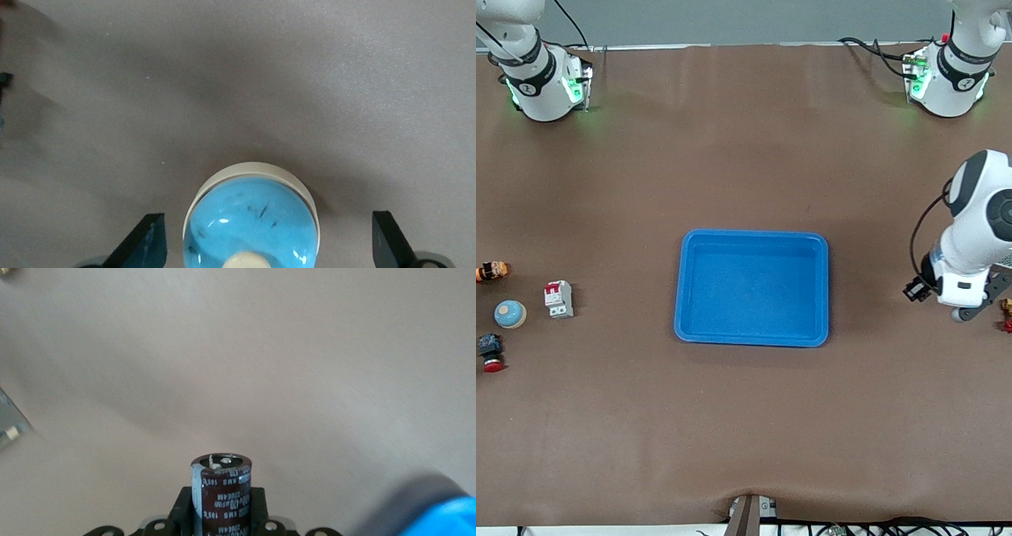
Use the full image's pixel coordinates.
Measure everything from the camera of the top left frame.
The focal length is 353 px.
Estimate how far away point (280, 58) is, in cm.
16.5
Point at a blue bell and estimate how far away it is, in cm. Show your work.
Position in the image: (252, 234)
Edges: (183, 234), (320, 234)
Size in the image = 320 - 183 = 137 px
Actual size ~ 5.8 cm
Depth = focal length * actual size / size in the image = 353 * 5.8 / 137 = 14.9 cm
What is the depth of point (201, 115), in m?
0.167
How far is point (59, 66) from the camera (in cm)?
16.2
